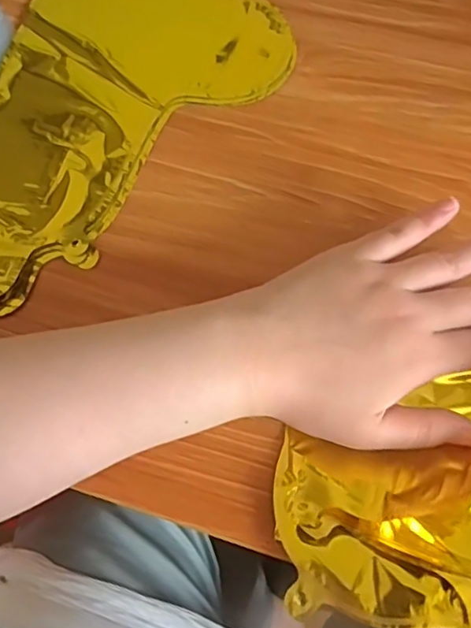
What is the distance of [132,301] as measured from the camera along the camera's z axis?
1.108ft

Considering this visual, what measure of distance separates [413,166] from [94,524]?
1.247 ft

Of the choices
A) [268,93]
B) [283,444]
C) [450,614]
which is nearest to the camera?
[450,614]

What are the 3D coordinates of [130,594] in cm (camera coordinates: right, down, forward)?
(-8.7, 22.9, 47.9)

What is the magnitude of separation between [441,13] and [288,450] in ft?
1.032

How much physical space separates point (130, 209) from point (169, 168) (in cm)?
3.8

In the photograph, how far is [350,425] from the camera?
0.274 metres

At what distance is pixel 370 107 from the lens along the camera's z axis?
359mm

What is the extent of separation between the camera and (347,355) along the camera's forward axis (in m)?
0.271

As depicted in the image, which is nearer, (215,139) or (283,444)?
(283,444)

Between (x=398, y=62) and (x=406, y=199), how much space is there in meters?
0.103

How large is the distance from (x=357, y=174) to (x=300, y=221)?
1.87 inches

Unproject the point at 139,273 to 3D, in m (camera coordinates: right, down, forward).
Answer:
(-0.058, -0.025, 0.337)

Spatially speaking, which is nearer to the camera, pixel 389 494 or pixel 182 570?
pixel 389 494

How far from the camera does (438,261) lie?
0.288m

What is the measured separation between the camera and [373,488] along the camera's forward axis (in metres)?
0.278

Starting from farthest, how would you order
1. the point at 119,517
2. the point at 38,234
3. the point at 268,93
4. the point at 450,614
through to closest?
the point at 119,517
the point at 268,93
the point at 38,234
the point at 450,614

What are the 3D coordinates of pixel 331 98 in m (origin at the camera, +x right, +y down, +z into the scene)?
(0.064, -0.142, 0.362)

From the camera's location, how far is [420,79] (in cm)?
36.4

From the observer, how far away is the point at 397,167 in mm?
345

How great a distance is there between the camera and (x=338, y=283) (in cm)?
28.0

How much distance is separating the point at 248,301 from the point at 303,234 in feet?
0.270

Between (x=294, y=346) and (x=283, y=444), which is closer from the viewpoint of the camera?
(x=294, y=346)
